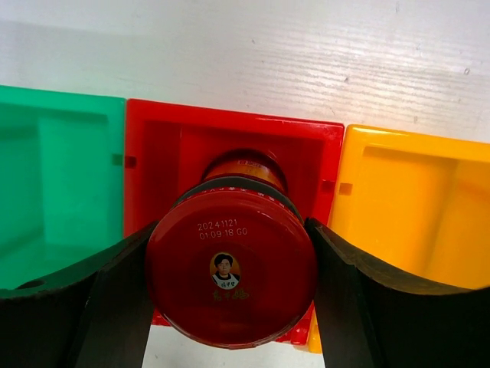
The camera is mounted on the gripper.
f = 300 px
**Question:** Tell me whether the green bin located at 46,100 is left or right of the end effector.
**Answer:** Left.

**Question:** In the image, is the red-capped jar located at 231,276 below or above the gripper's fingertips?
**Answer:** The red-capped jar located at 231,276 appears below the gripper's fingertips in the image.

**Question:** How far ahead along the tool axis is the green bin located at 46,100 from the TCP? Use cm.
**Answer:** Around 6.6 centimetres forward.

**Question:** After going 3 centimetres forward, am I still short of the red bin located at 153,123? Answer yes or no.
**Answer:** yes

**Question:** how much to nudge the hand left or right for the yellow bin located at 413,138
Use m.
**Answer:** Roughly 0.094 metres to the right.

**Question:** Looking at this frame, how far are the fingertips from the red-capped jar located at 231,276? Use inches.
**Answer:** It measures 1.8 inches.

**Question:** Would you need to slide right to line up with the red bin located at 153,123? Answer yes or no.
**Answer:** no

